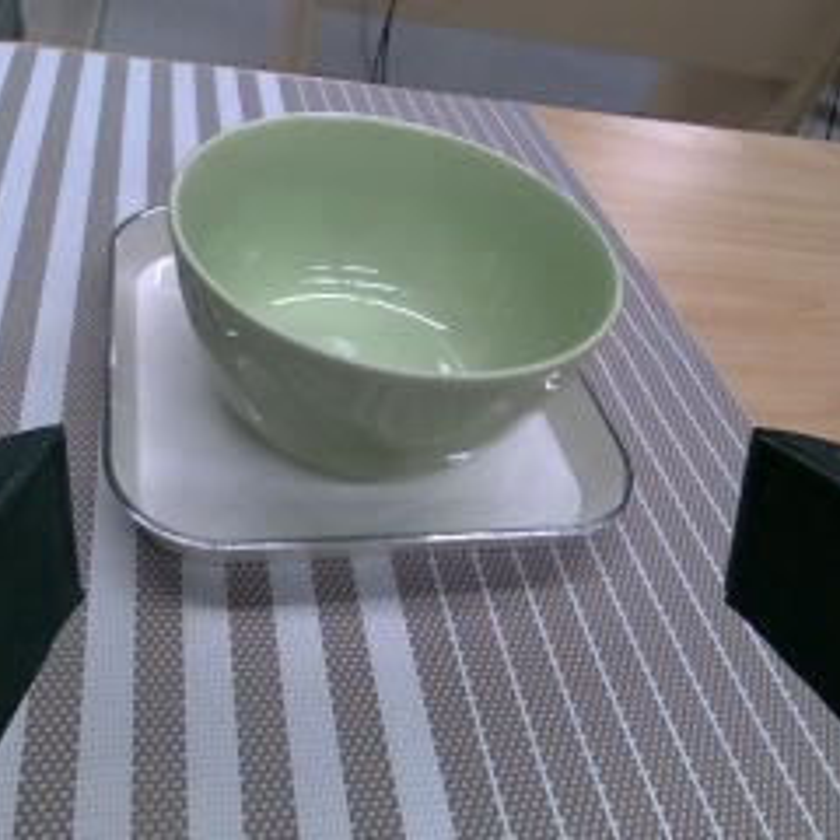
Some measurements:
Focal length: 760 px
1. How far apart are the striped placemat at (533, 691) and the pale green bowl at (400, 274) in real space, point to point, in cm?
That's roughly 14.2 centimeters.
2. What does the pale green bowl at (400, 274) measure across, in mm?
110 millimeters
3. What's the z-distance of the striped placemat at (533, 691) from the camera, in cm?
Approximately 19.0 centimeters.
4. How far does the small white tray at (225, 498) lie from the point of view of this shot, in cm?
21.1 centimeters, roughly.
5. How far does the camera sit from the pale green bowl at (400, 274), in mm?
It's roughly 263 millimeters from the lens.
